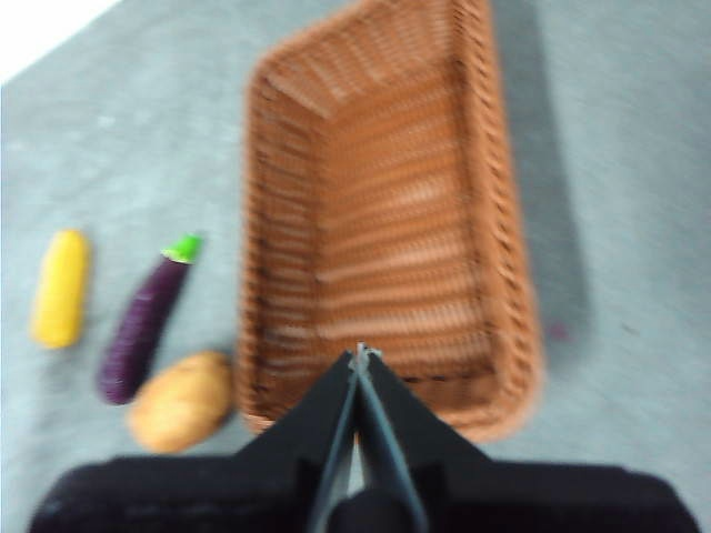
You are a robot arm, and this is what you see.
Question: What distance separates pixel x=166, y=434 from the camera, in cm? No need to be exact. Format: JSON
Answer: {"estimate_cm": 36}

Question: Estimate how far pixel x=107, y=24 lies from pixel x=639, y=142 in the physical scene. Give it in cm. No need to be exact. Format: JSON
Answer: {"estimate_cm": 67}

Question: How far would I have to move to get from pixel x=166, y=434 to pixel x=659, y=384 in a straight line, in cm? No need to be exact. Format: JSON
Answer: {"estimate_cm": 32}

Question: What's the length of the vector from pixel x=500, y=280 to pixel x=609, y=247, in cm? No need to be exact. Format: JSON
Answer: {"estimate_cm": 8}

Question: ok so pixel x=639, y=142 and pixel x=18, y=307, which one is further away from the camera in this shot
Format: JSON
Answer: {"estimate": "pixel x=18, y=307"}

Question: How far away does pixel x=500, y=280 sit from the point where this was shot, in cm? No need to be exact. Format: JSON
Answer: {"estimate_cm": 26}

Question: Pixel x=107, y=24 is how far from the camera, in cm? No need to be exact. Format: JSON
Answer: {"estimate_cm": 67}

